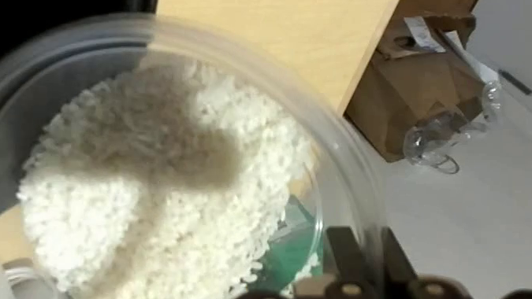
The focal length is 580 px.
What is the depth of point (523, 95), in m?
2.16
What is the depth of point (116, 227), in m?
0.20
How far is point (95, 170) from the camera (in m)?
0.19
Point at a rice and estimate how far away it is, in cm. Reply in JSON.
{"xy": [165, 163], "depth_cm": 19.1}
